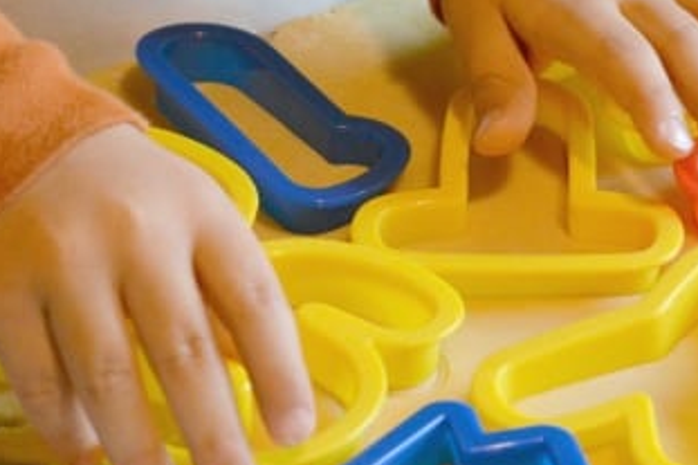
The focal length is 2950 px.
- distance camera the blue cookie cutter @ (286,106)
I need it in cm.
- about 75.5 centimeters
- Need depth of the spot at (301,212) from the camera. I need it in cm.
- about 70.9 centimeters
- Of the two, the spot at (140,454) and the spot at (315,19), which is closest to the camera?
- the spot at (140,454)
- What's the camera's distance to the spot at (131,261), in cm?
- about 60.8 centimeters
